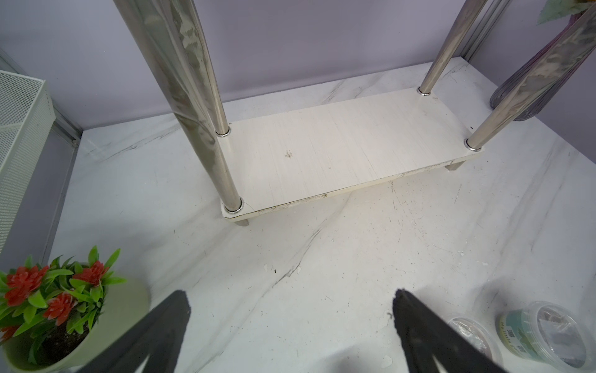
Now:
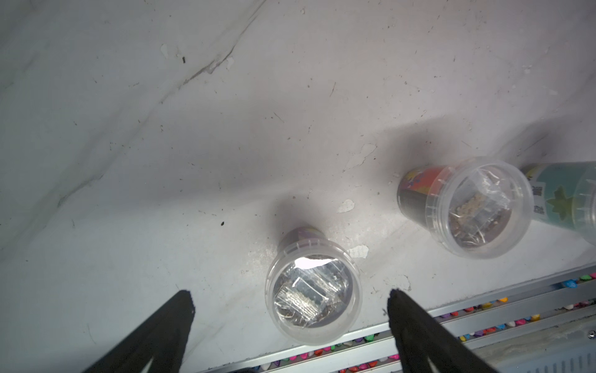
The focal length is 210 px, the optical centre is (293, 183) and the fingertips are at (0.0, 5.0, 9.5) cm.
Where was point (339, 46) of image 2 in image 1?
[354, 254]
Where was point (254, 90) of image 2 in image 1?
[313, 283]
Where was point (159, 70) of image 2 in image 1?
[262, 278]
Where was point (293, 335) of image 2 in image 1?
out of view
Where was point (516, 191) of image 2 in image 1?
[485, 337]
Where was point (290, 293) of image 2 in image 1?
out of view
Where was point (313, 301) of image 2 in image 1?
out of view
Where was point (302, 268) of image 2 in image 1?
out of view
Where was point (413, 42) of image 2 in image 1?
[392, 247]
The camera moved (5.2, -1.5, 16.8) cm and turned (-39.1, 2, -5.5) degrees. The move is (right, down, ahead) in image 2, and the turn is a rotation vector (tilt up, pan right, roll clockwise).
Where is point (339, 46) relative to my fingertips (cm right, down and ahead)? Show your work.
Same point in image 1: (354, 254)
Lens distortion: small, but non-square pixels can throw off triangulation
Depth ≈ 18.9 cm
Right of the camera ≈ 4.2 cm
Down from the camera ≈ -11.6 cm
Offset = (right, down, depth) - fingertips = (4.2, -11.6, 18.9) - (0.0, 5.0, 9.5) = (4.2, -16.6, 9.4) cm
Between the fingers? no
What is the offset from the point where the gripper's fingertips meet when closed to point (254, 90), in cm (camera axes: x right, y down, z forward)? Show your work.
Same point in image 1: (313, 283)
Lens distortion: small
Without the rotation = (313, 283) rotated by (39.1, -2, 5.5) degrees = (302, 133)
Shift in x = 302 - 254 = 48 px
Pixels from centre = 302 - 293 = 9 px
Depth = (focal length · move right - pixels from centre · move ahead) / shift = (210 · 5.2 - 9 · 16.8) / 48 = (1092 - 151.2) / 48 = 940.8 / 48 = 19.6 cm
Right of the camera ≈ -3.6 cm
Down from the camera ≈ -8.2 cm
Offset = (right, down, depth) - fingertips = (-3.6, -8.2, 19.6) - (0.0, 5.0, 9.5) = (-3.6, -13.2, 10.1) cm
Between the fingers? no
